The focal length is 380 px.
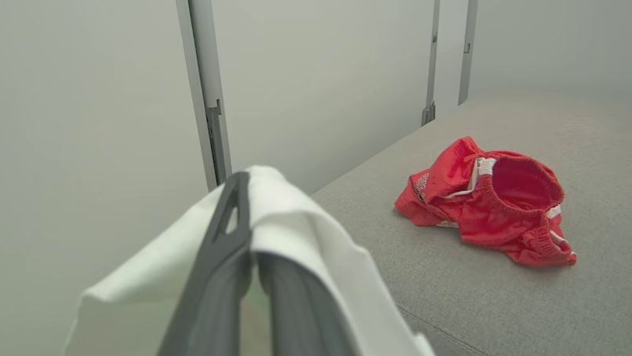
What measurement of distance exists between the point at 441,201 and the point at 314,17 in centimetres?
57.8

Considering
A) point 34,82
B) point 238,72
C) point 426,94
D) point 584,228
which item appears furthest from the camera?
point 426,94

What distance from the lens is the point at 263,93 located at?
84.6 centimetres

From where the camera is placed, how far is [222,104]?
30.14 inches

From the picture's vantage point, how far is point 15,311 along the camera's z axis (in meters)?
0.538

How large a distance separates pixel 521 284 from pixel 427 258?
104 millimetres

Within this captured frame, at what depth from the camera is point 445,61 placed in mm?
1428

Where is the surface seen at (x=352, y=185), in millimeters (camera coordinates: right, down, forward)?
(65, 12, 715)

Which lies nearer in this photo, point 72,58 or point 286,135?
point 72,58

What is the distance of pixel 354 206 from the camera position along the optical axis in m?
0.635

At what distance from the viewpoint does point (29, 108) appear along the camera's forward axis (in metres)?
0.482

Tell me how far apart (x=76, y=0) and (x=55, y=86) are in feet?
0.429

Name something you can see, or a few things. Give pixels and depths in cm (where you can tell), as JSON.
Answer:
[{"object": "seat", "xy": [630, 292], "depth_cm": 46.2}, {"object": "jersey", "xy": [334, 292]}]

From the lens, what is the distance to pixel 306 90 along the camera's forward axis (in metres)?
0.960

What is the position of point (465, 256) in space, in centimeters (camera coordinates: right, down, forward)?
(18.8, 9.9, 51.7)

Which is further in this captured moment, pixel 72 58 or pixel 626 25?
pixel 626 25

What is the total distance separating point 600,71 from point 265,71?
3.171 ft

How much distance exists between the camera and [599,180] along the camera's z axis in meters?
0.670
